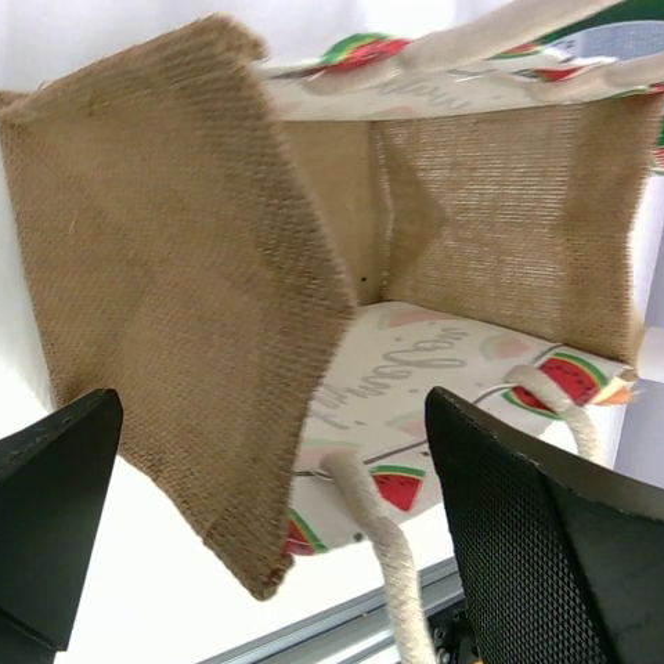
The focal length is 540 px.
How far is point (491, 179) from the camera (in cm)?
26.3
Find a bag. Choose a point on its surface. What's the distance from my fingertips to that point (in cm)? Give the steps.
Where the fingertips would meet: at (267, 402), depth ≈ 14.9 cm
Bag: at (209, 241), depth ≈ 14.5 cm
Forward = object depth − fingertip depth = 14.5 − 14.9 = -0.4 cm
Right of the fingertips ≈ -1.6 cm
Down from the fingertips ≈ -4.4 cm
Straight-line distance = √(forward² + right² + down²) = √((-0.4)² + (-1.6)² + (-4.4)²) = 4.7 cm
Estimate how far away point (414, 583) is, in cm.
15.1
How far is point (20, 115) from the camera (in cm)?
19.4
